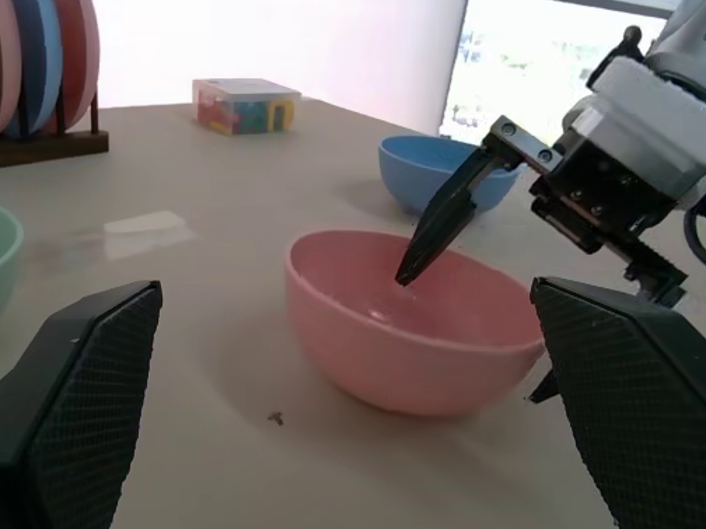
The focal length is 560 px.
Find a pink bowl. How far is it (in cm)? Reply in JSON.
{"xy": [406, 318], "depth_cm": 31.3}
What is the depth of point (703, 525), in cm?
6.2
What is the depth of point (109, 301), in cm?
8.7
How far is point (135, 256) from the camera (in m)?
0.388
